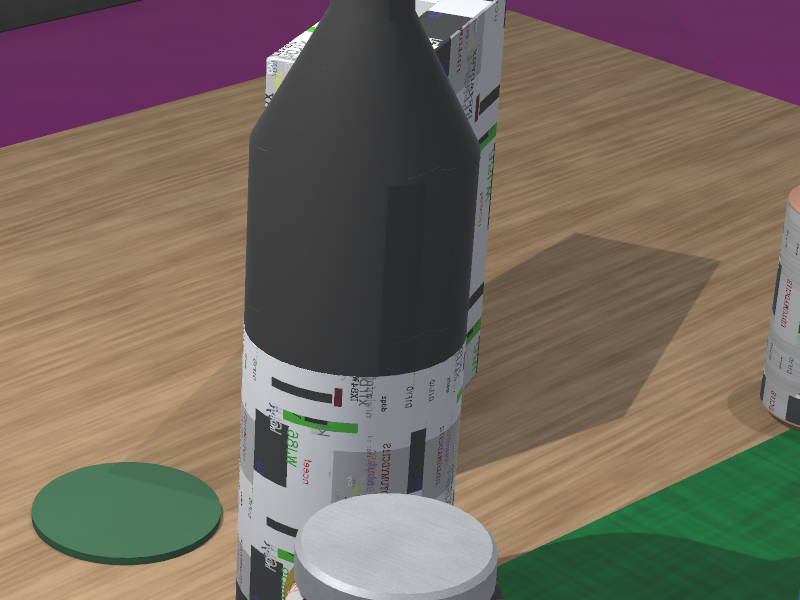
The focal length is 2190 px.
[request] In terms of depth, which comes first from the camera: the coaster seen at (126, 513) or point (359, 408)?
[reply] Point (359, 408).
[request] Give me the direct distance from the coaster seen at (126, 513) to point (5, 106). Round it. Don't use digits.
[reply] Two hundred thirty-five centimetres.
[request] how far behind point (286, 532), depth-wise, is point (5, 106)? Round it. Don't use digits.
[reply] Two hundred forty-three centimetres.
[request] What is the depth value of point (433, 449)? Round it. Don't use digits.
[reply] Eighty-six centimetres.
[request] So which is further, point (709, 237) or point (784, 383)?
[reply] Point (709, 237).
[request] How much distance separates the camera from point (446, 440)? Round it. Don't use digits.
[reply] Eighty-six centimetres.
[request] Please compute the straight-line distance between point (784, 383) and point (286, 532). Round it. Don't use digits.
[reply] Thirty-seven centimetres.
[request] Point (359, 408) from point (446, 440), distance? Round it. Don't use digits.
[reply] Five centimetres.
